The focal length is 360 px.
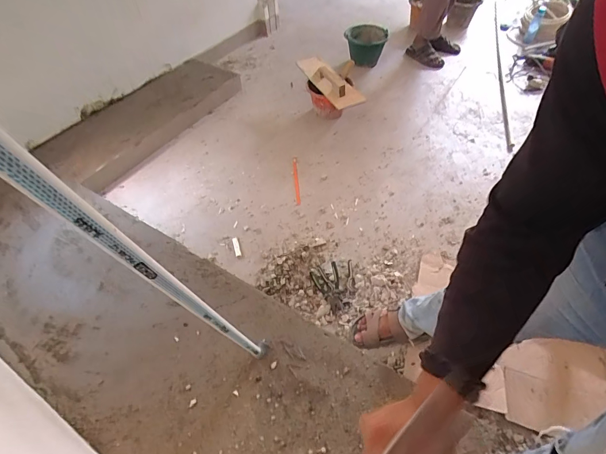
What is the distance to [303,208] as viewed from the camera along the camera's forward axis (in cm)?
146.1

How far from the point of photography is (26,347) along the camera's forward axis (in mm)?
1066

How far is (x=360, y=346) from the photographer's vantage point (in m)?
1.07

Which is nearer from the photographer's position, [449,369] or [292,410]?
[449,369]

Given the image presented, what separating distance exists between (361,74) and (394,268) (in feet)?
4.33

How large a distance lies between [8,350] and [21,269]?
0.29 metres

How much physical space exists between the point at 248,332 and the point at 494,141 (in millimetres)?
1566

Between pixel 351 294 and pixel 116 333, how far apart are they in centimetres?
74.1

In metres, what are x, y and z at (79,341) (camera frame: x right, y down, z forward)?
(-0.661, 0.338, 1.068)

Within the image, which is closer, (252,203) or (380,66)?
(252,203)

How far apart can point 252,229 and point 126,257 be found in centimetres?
106.4

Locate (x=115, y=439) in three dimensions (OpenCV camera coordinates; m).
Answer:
(-0.468, 0.532, 0.902)

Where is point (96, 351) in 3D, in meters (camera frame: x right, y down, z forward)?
(-0.598, 0.362, 1.047)

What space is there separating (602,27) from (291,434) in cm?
94.0

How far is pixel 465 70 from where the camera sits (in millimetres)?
2325

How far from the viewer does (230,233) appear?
1401 mm

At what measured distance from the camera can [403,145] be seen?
174.0 cm

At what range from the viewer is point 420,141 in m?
1.76

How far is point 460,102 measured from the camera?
205.1 centimetres

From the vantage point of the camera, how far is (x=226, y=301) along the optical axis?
1106mm

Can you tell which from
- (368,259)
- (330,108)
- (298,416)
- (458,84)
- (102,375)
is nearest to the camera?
(298,416)

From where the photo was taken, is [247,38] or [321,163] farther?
[247,38]

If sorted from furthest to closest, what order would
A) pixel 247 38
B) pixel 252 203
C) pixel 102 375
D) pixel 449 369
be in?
pixel 247 38 > pixel 252 203 > pixel 102 375 > pixel 449 369
